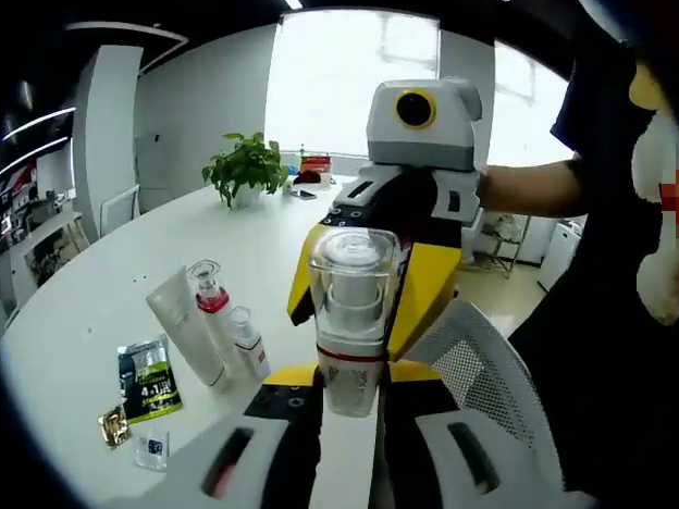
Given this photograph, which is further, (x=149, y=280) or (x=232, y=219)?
(x=232, y=219)

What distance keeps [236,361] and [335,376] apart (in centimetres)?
27.0

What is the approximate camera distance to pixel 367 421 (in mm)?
240

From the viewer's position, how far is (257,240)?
676 millimetres

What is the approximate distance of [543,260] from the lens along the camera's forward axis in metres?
2.226

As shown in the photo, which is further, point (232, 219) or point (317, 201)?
point (317, 201)

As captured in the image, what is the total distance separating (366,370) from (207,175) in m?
1.051

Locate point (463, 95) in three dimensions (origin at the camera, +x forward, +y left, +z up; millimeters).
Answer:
(114, -85, 112)

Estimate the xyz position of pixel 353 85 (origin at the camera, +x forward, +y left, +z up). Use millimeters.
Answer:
(1911, -128, 1754)

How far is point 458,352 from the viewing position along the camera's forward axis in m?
0.217

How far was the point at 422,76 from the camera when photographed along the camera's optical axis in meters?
1.747

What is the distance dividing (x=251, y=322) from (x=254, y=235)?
51.6 cm

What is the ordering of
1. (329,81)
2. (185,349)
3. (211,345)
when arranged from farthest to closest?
(329,81) → (211,345) → (185,349)

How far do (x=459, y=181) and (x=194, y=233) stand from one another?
2.689 ft

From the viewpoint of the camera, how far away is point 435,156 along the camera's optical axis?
136 mm

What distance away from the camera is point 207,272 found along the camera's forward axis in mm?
232

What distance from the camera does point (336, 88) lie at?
1.951 metres
